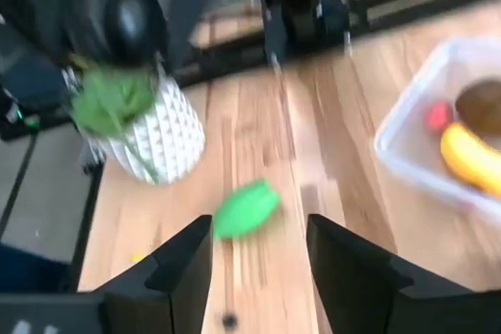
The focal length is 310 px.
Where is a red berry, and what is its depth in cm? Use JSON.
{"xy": [437, 116], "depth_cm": 34.2}
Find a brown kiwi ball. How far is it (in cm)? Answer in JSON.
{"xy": [496, 104], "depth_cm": 29.9}
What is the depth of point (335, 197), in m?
0.358
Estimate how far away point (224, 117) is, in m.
0.477
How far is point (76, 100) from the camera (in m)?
0.349
